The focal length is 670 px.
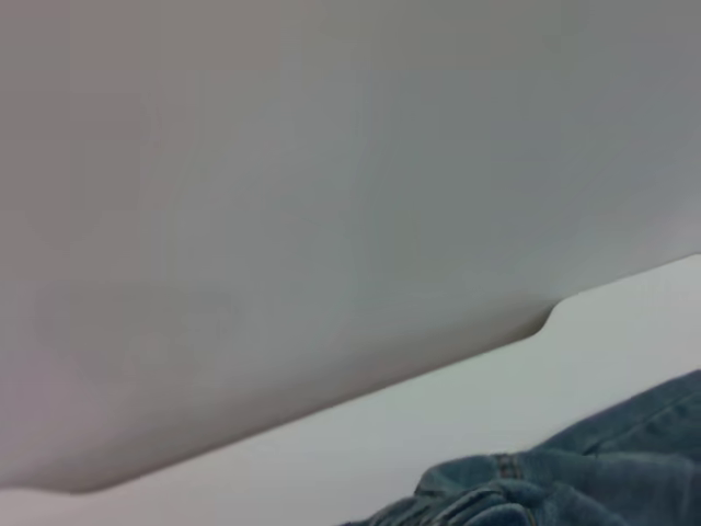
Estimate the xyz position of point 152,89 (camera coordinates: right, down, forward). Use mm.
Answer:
(-80, -74, 282)

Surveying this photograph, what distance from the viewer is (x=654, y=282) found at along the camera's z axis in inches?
21.64

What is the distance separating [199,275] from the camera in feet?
1.154

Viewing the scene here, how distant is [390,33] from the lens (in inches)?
12.51

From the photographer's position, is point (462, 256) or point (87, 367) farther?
point (462, 256)

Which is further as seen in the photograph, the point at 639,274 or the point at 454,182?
the point at 639,274

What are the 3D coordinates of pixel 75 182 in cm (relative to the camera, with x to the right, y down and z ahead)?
(-11.7, -3.6, 29.2)

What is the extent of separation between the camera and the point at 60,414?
368 mm

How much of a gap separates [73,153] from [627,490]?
331mm

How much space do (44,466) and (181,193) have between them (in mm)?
188

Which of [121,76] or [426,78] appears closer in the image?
[121,76]

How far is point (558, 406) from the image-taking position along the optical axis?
17.28 inches

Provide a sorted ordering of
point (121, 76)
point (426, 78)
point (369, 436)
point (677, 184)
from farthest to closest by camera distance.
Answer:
1. point (677, 184)
2. point (369, 436)
3. point (426, 78)
4. point (121, 76)

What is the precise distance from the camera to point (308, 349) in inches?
16.79

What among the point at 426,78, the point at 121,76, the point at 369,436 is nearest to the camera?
the point at 121,76

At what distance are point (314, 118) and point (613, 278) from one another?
328 mm

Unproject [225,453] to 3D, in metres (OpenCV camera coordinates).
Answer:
(-0.071, 0.112, 0.403)

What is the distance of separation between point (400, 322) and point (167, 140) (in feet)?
0.705

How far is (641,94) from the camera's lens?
0.426 metres

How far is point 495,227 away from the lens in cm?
43.7

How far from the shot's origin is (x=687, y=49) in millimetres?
420

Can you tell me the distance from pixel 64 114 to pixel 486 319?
1.077ft

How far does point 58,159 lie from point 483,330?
0.326 meters
